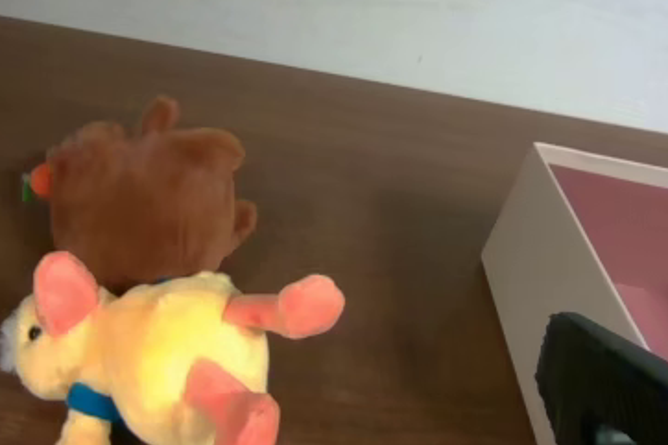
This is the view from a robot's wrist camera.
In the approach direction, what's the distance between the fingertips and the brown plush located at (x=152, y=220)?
0.170m.

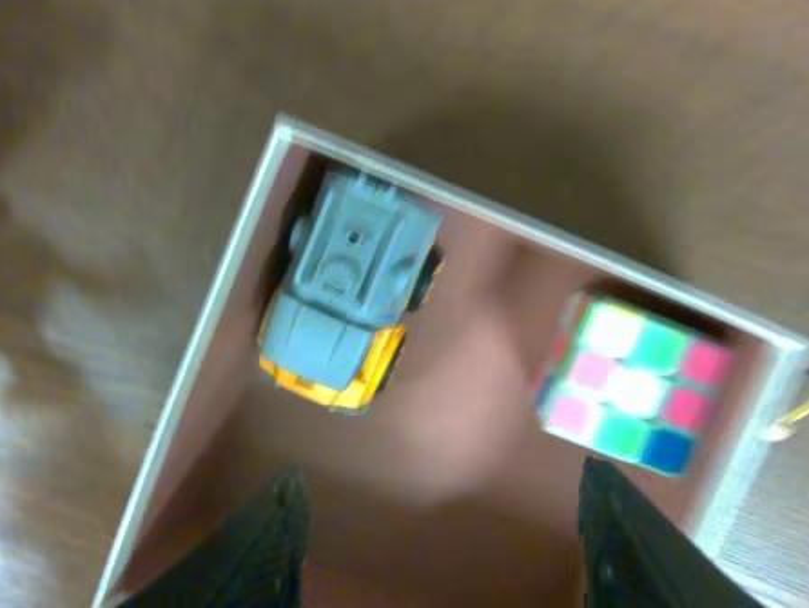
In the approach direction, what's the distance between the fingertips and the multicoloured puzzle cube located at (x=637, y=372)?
0.125m.

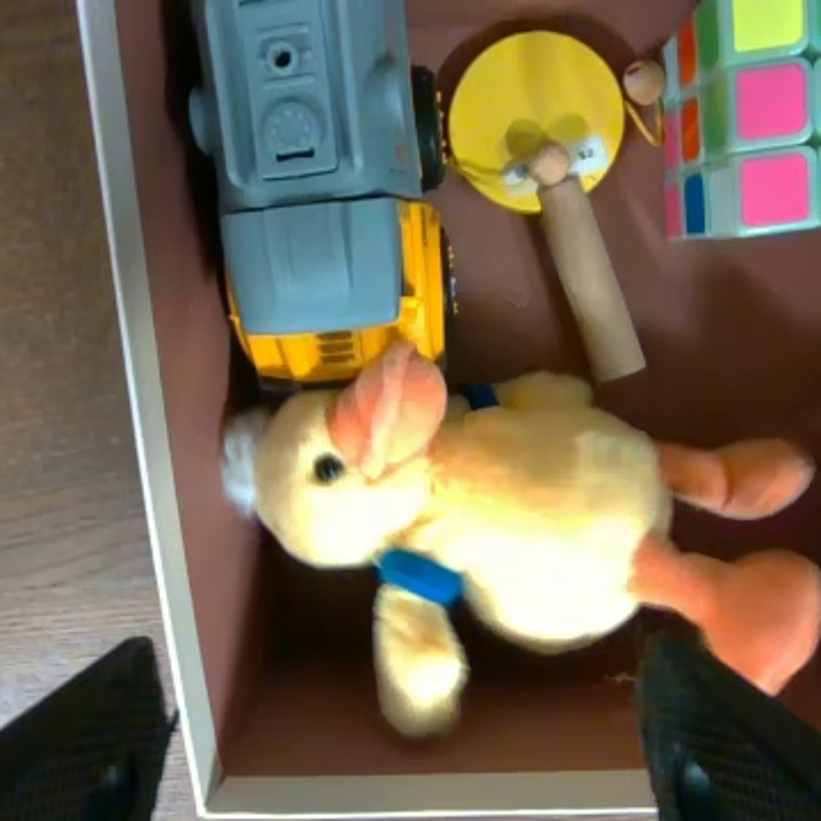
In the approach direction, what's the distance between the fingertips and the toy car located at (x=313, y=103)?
0.103m.

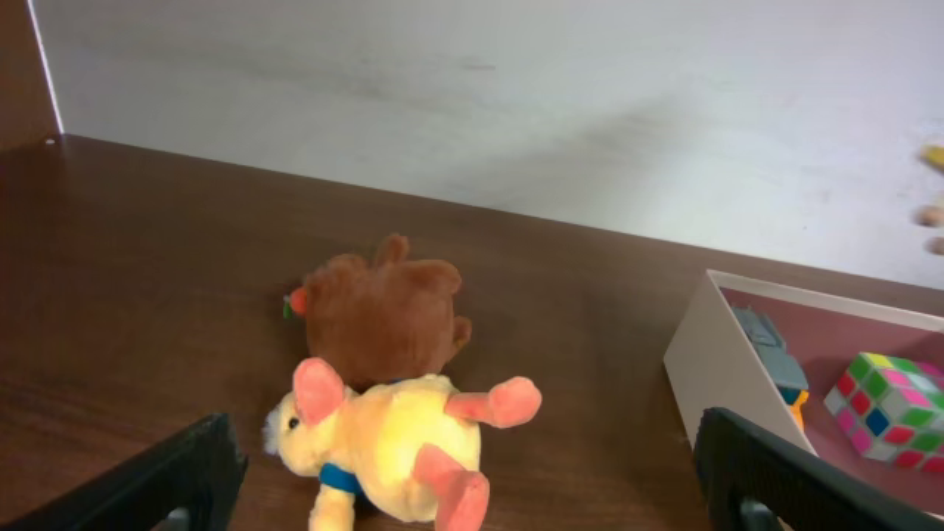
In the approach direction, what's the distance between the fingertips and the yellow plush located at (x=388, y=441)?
0.091m.

